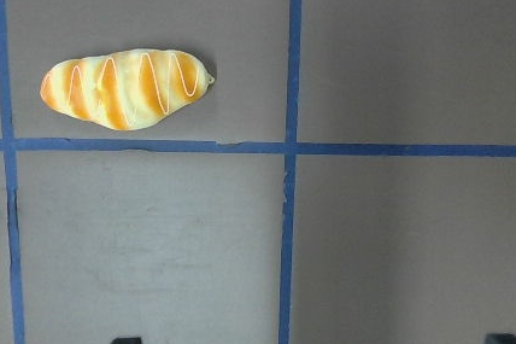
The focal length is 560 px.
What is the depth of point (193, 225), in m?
0.495
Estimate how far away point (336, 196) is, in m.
0.491
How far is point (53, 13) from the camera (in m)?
0.458
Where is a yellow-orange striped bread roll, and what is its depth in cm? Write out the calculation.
Pixel: (122, 91)
Endpoints: (46, 103), (212, 77)
Size in the image = sqrt((212 - 46)**2 + (103 - 77)**2) = 168 px
True size ~ 13.5 cm
Depth = focal length * true size / size in the image = 560 * 13.5 / 168 = 45.0 cm
